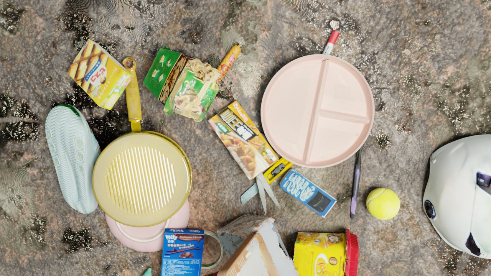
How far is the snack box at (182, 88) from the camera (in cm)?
69.9
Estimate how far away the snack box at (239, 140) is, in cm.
73.4
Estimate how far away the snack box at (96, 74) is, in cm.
72.0
